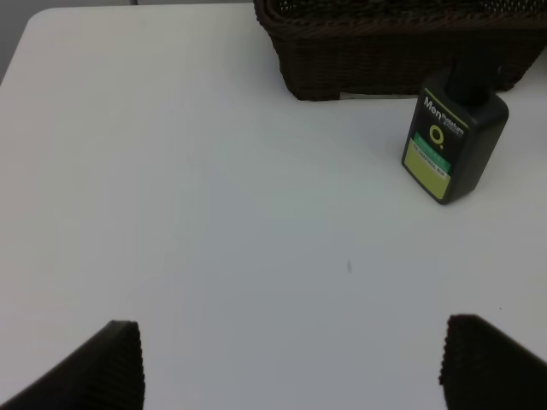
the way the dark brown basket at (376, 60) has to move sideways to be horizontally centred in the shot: left.
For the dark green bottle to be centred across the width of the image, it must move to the left.
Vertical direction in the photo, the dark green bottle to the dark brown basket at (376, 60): up.
